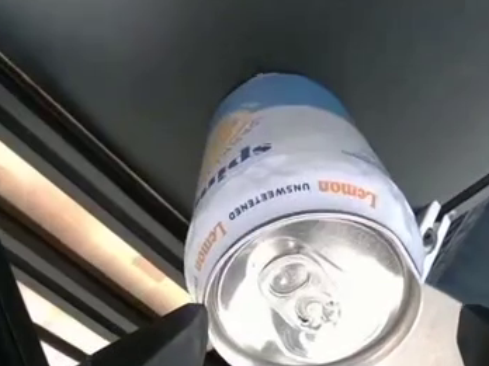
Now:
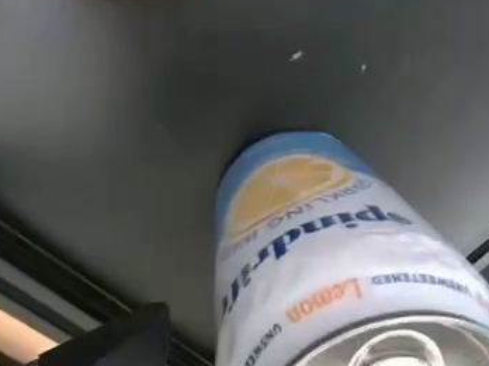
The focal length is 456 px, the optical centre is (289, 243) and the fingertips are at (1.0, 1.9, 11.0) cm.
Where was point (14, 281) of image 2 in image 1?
[56, 148]
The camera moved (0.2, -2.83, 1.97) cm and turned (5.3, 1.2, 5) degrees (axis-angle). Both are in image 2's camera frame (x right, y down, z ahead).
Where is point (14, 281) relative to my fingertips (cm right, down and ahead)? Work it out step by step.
In image 1: (56, 148)
Lens distortion: small
With the camera's turn undone = (56, 148) rotated by (-5.3, -1.2, -5) degrees = (41, 211)
Disparity in y = 211 - 281 = -70 px
Pixels from centre = 211 - 243 = -32 px
Depth = (focal length · move down - pixels from centre · move ahead) / disparity = (456 · (-2.83) - (-32) · 1.97) / (-70) = (-1290.48 - (-63.04)) / (-70) = -1227.44 / (-70) = 17.5 cm
Right of the camera = (x - centre x) · depth / focal length = (14 - 289) · 17.5 / 456 = -10.6 cm
Down from the camera = (y - centre y) · depth / focal length = (281 - 243) · 17.5 / 456 = 1.5 cm
Offset = (right, down, depth) - fingertips = (-10.6, 1.5, 17.5) - (1.0, 1.9, 11.0) = (-11.6, -0.4, 6.5) cm
Between the fingers? no
